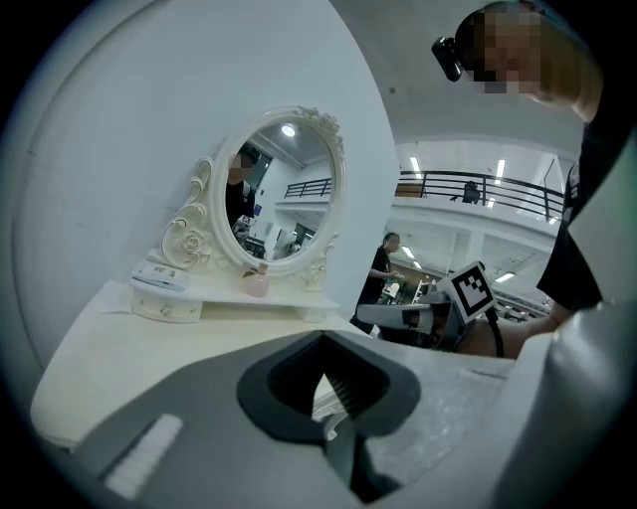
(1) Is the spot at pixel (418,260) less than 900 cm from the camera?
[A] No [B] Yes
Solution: [B] Yes
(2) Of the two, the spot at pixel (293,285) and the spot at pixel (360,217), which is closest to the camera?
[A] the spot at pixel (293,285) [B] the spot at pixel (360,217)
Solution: [A] the spot at pixel (293,285)
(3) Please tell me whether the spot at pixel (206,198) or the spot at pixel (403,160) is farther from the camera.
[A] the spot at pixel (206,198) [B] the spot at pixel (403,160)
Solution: [B] the spot at pixel (403,160)
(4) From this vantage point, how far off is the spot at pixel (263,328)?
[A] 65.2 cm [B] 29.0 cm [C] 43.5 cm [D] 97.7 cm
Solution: [C] 43.5 cm
